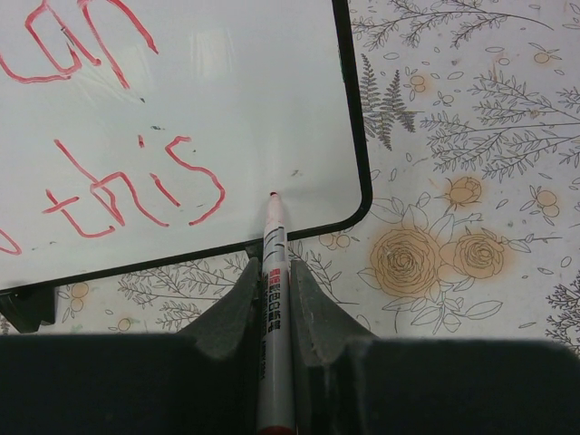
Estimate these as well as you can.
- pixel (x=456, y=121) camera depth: 252 mm
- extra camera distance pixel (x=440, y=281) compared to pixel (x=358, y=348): 184 mm
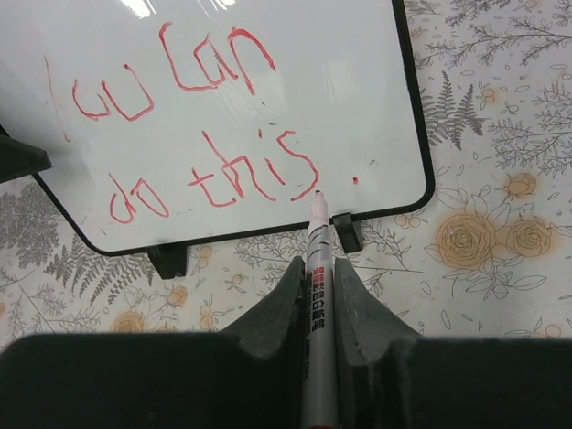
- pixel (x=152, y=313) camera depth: 351 mm
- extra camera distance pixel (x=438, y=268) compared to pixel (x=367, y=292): 162 mm
